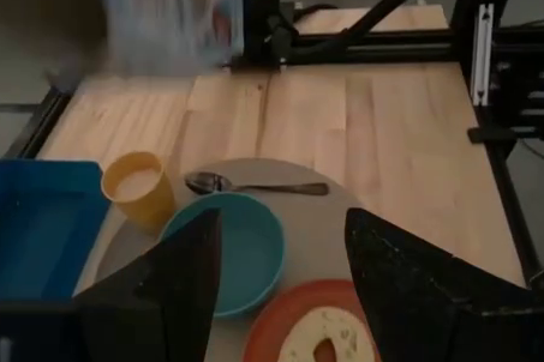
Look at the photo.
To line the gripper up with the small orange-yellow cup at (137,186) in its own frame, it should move 16.1 cm to the left and 14.6 cm down.
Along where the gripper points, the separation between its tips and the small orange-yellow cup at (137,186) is 36.0 cm.
